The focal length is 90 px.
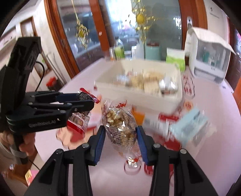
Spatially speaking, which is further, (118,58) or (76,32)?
(76,32)

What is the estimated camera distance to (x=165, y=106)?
0.256 metres

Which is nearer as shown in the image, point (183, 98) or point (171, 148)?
point (171, 148)

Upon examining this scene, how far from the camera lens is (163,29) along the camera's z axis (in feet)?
1.409

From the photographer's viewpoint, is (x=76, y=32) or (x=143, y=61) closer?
(x=143, y=61)

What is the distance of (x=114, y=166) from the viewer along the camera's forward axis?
207 mm

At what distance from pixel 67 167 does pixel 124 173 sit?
18.7cm

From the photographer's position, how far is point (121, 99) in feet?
1.100

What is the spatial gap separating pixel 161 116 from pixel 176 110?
0.070 metres

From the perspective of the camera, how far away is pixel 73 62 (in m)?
1.104

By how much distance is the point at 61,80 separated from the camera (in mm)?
1334

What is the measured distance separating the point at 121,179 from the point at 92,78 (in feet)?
1.797

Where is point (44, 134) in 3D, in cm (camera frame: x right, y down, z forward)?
(-36.5, 14.7, 31.1)

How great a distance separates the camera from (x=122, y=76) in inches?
16.16

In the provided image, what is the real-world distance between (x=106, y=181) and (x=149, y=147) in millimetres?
206

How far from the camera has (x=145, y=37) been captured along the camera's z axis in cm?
53.4

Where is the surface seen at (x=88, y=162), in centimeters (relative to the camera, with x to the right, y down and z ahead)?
(-2.8, 5.1, 6.5)

